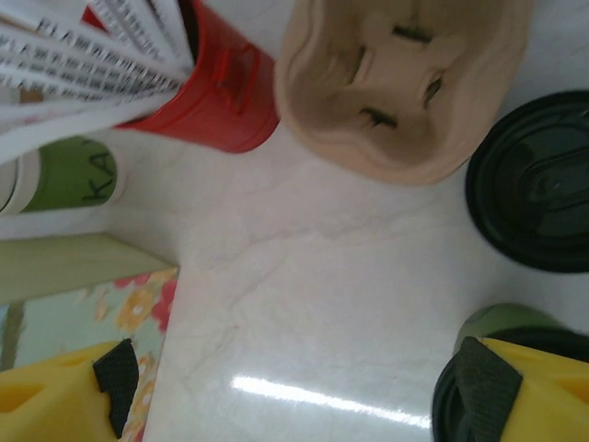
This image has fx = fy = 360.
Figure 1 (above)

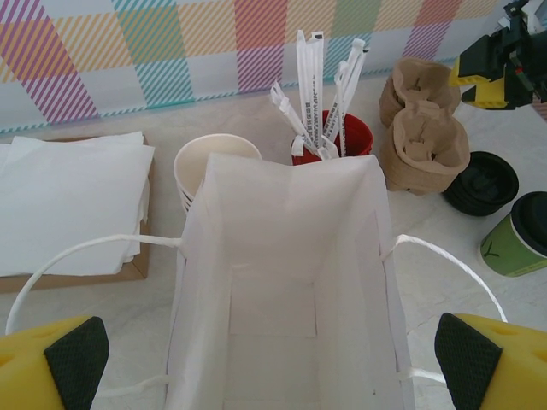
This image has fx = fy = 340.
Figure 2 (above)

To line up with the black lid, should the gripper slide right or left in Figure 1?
Right.
